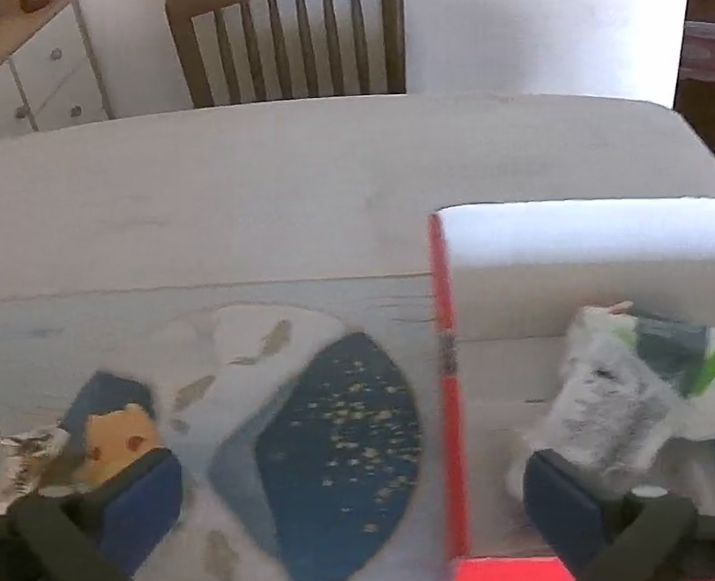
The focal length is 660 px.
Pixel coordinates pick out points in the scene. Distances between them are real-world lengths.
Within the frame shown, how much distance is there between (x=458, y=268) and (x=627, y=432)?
0.143m

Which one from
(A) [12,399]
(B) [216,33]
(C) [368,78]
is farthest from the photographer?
(C) [368,78]

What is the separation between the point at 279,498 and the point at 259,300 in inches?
6.74

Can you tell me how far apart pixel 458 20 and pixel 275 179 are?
852mm

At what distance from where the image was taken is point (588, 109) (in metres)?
0.662

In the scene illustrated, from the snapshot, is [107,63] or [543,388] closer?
[543,388]

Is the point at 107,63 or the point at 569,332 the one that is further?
the point at 107,63

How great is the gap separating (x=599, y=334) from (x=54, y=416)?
0.366 m

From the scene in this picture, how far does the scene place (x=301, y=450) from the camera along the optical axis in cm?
39.3

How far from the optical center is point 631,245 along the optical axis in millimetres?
381

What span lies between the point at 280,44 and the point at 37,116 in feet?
1.656

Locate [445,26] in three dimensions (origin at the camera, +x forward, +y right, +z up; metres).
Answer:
(1.285, 0.183, 0.548)

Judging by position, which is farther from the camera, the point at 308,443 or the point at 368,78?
the point at 368,78

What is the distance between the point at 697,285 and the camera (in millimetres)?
399

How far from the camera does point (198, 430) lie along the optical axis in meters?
0.410

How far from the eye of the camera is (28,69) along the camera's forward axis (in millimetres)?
1075

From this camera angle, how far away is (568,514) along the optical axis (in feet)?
0.350

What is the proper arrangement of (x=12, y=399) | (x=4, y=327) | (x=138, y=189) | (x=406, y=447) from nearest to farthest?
(x=406, y=447) < (x=12, y=399) < (x=4, y=327) < (x=138, y=189)

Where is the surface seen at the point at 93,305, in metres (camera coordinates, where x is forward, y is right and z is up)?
(0.509, -0.216, -0.011)

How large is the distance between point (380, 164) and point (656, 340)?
0.333 meters

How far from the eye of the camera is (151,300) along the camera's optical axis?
0.506 metres

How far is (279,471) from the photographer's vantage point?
383mm

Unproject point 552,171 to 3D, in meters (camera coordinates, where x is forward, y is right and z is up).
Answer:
(0.580, 0.179, 0.110)
